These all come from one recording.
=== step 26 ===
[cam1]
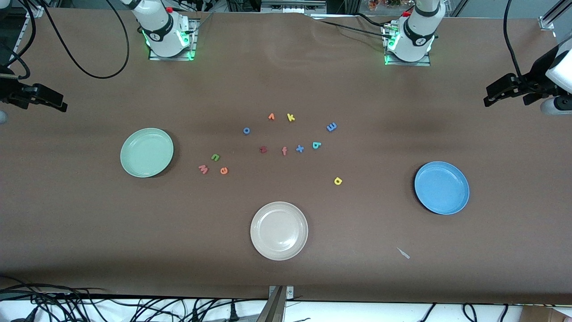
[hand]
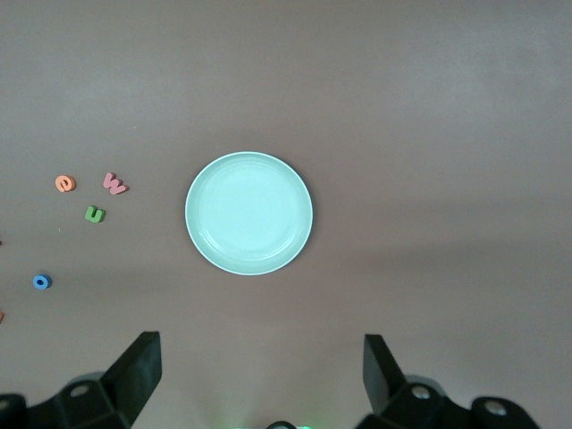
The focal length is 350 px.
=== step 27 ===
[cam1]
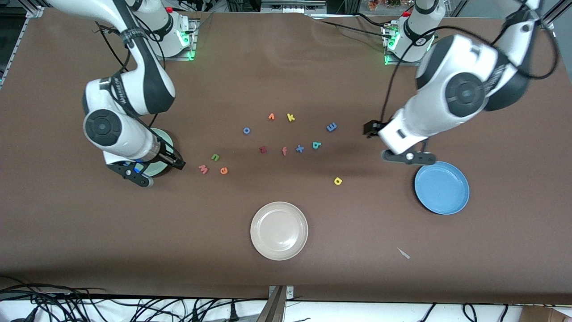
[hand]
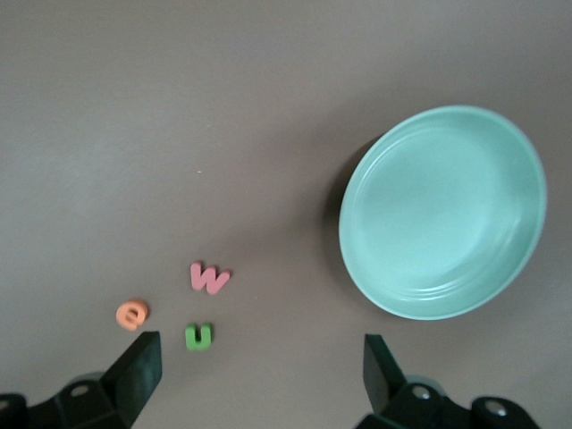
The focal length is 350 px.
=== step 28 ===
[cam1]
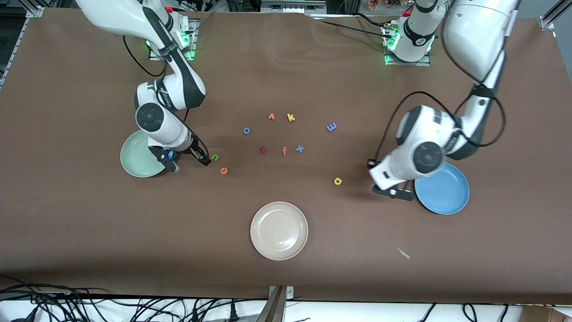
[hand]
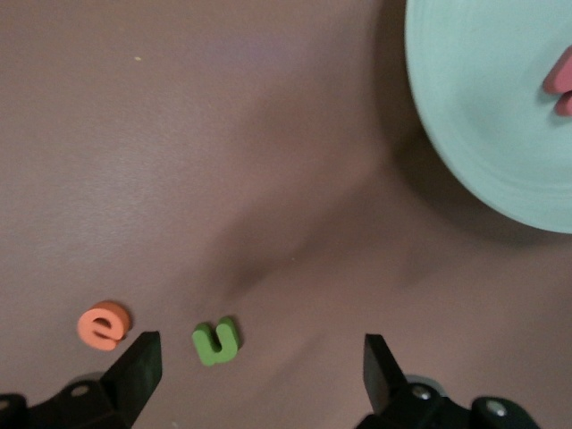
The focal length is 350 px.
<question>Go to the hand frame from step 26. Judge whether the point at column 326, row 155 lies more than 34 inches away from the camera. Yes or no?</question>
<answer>No</answer>
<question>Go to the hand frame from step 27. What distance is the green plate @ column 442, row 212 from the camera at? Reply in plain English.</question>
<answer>Around 13 inches.</answer>
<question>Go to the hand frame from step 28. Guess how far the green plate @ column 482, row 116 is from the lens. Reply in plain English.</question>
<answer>About 7 inches.</answer>
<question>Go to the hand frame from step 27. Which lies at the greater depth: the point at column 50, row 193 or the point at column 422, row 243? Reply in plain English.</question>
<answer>The point at column 422, row 243 is the more distant one.</answer>
